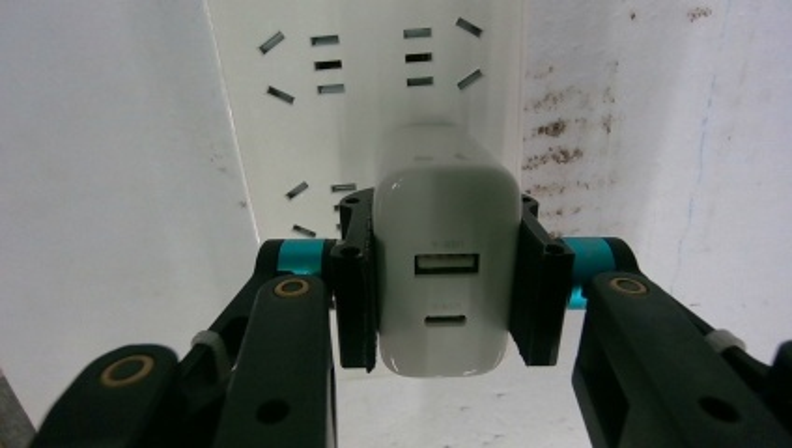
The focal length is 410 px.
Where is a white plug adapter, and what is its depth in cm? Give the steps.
Location: (447, 191)
Opposite edges: (376, 251), (514, 251)
Size in the image = 514 - 376 = 138 px
Actual size ≈ 3.1 cm
Depth = focal length × actual size / size in the image = 410 × 3.1 / 138 = 9.2 cm
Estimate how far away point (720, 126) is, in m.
0.155
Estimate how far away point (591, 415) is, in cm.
7.4
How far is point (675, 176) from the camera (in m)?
0.162
